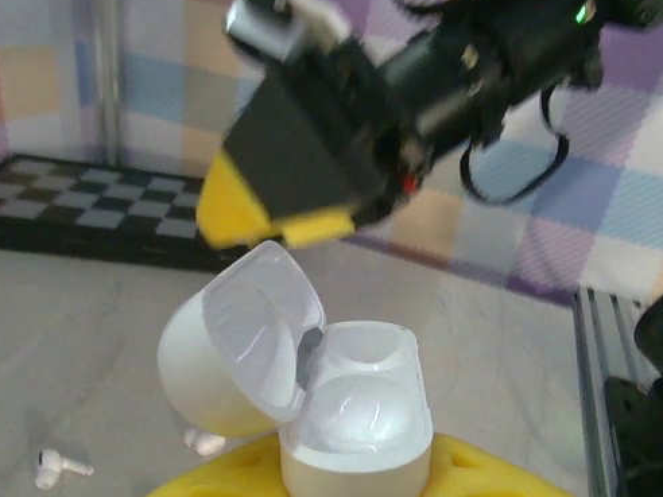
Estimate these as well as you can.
What's the range from the camera to the surface at column 376, row 428?
=> 3 inches
Going by depth from the camera, is the surface at column 309, row 402 the nearer one relative to the surface at column 333, row 305? Write 1 for yes and 0 for no.
=> 1
what is distance of the surface at column 593, row 212 to the camera
=> 26 inches
How far from the camera would you say the surface at column 279, row 34 is?
=> 10 inches
Which is the closer of the two, the white charging case at column 356, row 450 or the surface at column 178, row 430?
=> the white charging case at column 356, row 450
Please tell me the depth of the surface at column 251, row 206 as seen from the camera.
=> 8 inches
What distance separates the surface at column 593, row 212 from the white charging case at column 356, row 450?
=> 27 inches
how far the surface at column 376, row 428 from the surface at column 178, row 430
=> 13 inches
